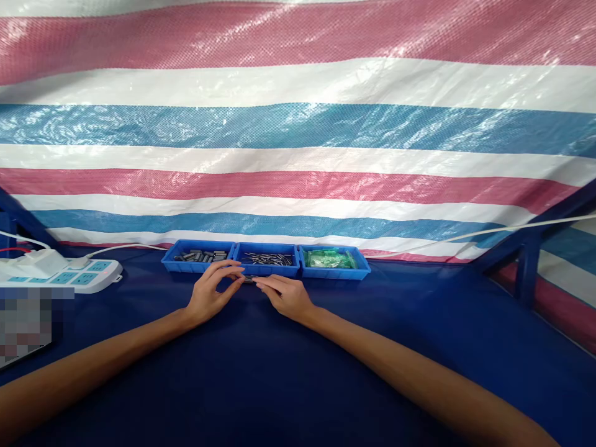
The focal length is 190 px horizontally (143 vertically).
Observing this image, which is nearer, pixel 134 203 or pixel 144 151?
pixel 144 151

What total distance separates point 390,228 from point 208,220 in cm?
42.2

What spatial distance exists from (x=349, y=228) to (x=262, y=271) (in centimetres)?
23.9

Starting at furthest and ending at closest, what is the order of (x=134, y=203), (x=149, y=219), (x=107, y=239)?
1. (x=107, y=239)
2. (x=149, y=219)
3. (x=134, y=203)

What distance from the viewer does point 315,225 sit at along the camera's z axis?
1.515ft

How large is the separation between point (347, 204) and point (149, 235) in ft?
1.585

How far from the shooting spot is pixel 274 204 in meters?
0.408

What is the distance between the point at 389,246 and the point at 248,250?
1.192ft

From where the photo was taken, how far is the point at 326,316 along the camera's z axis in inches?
13.22

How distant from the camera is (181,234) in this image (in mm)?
442

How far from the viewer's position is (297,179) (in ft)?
1.229

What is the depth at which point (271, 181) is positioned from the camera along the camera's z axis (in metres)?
0.369

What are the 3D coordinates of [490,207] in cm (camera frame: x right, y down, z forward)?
(40.9, -4.7, 49.6)

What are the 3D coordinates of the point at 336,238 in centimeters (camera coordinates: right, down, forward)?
(9.1, 4.9, 50.0)

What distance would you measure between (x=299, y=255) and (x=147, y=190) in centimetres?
36.8

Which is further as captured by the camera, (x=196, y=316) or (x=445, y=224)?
(x=445, y=224)

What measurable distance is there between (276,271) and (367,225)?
249 mm

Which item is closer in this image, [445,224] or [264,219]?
[264,219]

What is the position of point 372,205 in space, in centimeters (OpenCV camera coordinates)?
(15.2, -4.9, 43.9)

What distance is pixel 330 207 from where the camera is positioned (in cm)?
43.1

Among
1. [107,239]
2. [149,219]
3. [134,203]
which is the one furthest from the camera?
[107,239]

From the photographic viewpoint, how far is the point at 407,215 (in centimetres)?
46.8

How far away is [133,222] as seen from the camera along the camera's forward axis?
39.2cm
